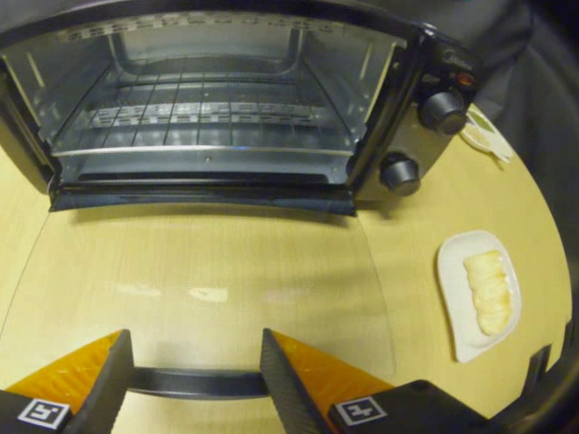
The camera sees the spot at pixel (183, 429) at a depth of 0.149 metres.
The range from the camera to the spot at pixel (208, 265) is 0.230 metres.
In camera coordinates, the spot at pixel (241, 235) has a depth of 0.252 metres.
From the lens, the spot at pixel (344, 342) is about 0.217 metres away.
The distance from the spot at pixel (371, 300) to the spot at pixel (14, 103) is 0.333 metres.
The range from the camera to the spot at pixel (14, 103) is 0.118 metres.
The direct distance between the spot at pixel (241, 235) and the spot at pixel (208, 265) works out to 0.042 metres.
